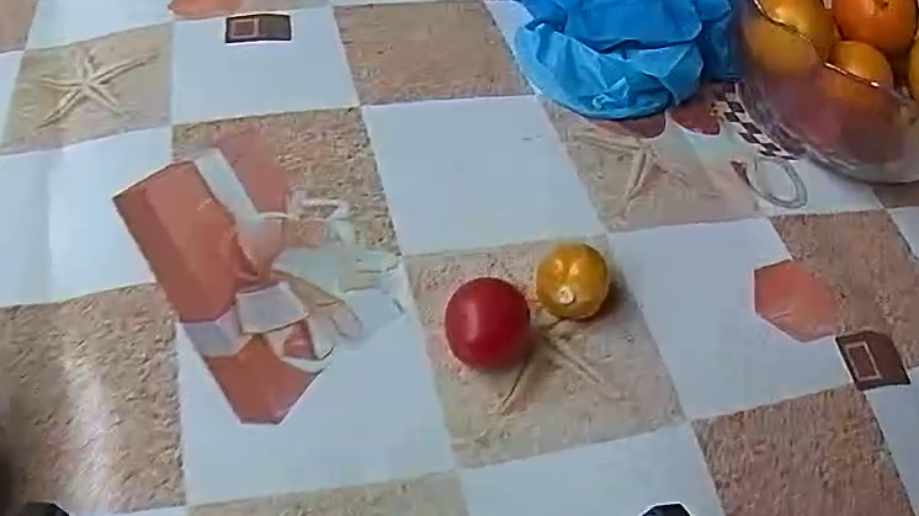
<question>Tell me how far into the scene the yellow fruit near <570, 281> sits, measured from the camera. Report lengths in cm.</question>
<answer>19.2 centimetres</answer>
<question>How far back from the lens is the red fruit near <488, 320>? Report lengths in cm.</question>
<answer>18.2 centimetres</answer>
<question>Find the true width of the yellow fruit near <570, 281>. Report lengths in cm.</question>
<answer>2.2 centimetres</answer>
<question>I want to know how far the yellow fruit near <570, 281> is from the table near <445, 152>. Report lengths in cm.</question>
<answer>7.0 centimetres</answer>
<question>Distance of the table from the lens? Report lengths in cm.</question>
<answer>24.0 centimetres</answer>
